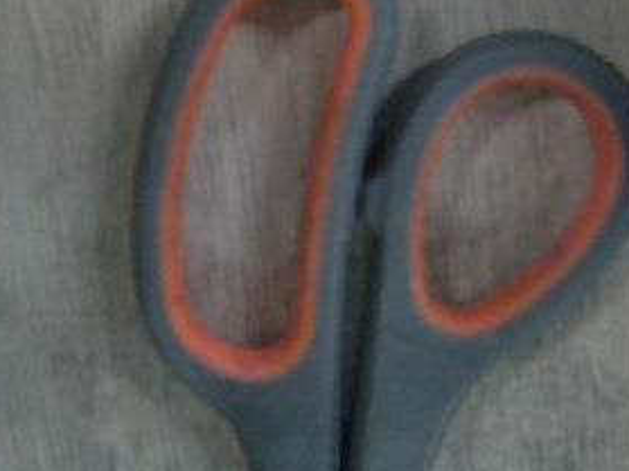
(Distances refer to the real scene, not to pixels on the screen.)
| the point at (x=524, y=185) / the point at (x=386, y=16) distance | 37 millimetres |
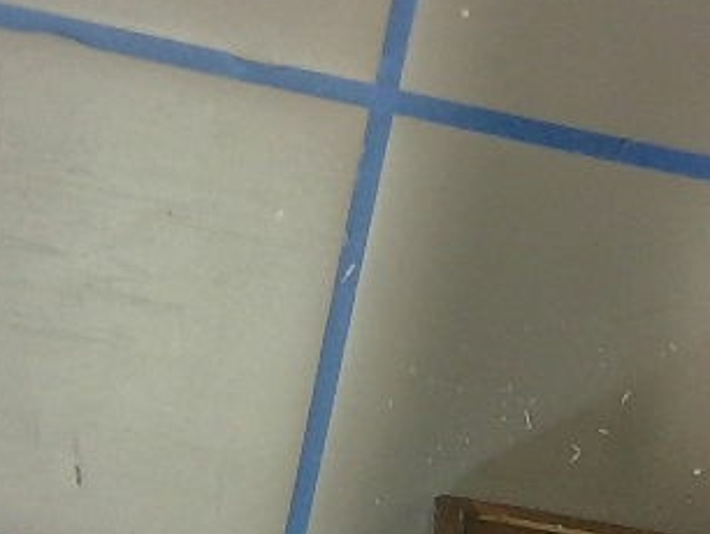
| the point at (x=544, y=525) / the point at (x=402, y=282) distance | 122 millimetres |
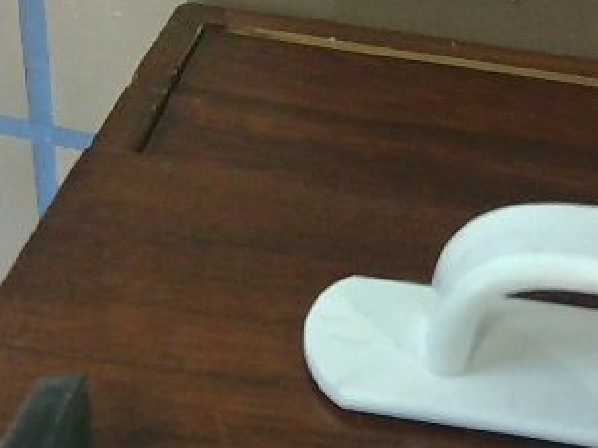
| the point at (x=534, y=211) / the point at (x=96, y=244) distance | 100 millimetres |
